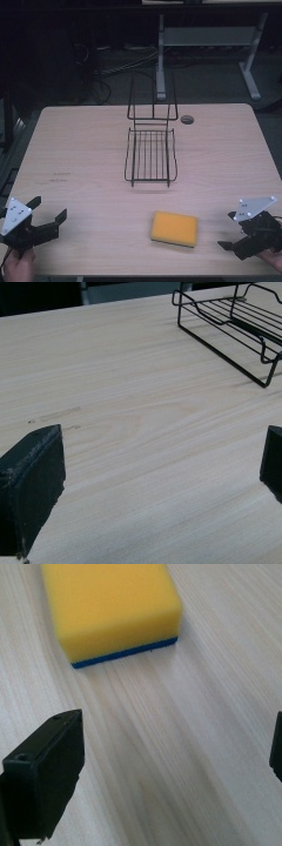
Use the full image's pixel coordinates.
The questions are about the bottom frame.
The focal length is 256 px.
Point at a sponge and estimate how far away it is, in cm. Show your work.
Location: (109, 604)
Endpoints: (53, 617), (175, 590)
Apparent size = √((175 - 53)² + (617 - 590)²) = 125 px
True size ≈ 6.8 cm
Distance from the camera = focal length · true size / apparent size = 256 · 6.8 / 125 = 13.9 cm
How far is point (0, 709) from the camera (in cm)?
15.2
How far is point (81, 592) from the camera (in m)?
0.14
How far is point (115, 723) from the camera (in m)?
0.15
